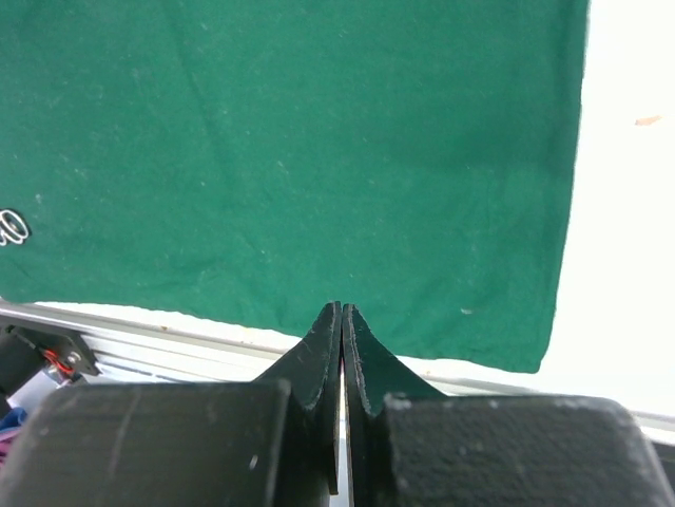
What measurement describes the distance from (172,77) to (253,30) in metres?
0.059

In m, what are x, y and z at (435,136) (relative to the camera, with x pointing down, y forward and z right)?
(-0.056, 0.188, 0.040)

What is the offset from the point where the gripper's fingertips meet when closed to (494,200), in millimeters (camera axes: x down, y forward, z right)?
(-46, 45, 71)

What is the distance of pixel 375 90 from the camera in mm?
185

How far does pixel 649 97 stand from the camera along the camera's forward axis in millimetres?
152

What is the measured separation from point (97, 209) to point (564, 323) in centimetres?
32.6

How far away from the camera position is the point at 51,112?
0.268 metres

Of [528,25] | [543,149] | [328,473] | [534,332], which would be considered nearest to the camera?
[328,473]

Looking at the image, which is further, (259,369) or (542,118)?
(259,369)

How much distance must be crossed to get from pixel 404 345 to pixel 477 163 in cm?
12.8

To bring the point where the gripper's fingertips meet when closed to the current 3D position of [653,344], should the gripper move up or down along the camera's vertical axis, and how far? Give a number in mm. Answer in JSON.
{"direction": "down", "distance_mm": 26}

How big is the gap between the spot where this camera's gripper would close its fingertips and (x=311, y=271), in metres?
0.120

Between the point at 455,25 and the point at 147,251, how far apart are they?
26.0 centimetres

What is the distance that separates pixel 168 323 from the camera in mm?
380

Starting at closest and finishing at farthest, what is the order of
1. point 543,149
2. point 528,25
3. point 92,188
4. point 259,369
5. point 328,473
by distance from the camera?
point 328,473 < point 528,25 < point 543,149 < point 92,188 < point 259,369

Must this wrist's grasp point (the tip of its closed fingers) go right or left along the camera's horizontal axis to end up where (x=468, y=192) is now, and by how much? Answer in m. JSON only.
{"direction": "right", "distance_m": 0.060}

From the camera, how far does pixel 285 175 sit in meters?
0.231

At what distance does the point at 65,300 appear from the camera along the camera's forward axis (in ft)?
1.323

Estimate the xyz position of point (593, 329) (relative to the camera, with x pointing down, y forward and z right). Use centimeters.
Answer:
(3.7, 22.0, 13.2)

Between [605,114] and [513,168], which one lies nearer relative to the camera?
[605,114]

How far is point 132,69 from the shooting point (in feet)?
0.737

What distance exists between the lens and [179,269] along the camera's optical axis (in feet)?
1.013

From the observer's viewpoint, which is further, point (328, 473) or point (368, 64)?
point (368, 64)

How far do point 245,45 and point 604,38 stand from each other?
150 millimetres

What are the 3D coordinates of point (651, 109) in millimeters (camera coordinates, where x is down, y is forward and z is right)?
(-57, 154, 115)

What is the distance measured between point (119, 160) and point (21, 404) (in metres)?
0.670

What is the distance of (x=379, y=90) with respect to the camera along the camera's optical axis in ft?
0.605
